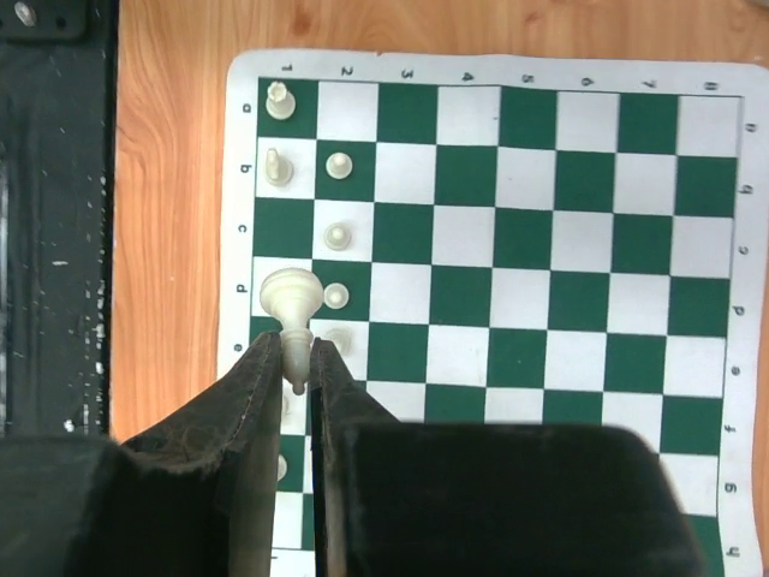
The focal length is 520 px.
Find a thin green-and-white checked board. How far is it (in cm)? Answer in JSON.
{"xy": [558, 241], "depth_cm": 31.8}
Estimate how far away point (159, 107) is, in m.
0.324
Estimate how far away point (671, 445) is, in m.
0.320
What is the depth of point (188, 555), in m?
0.058
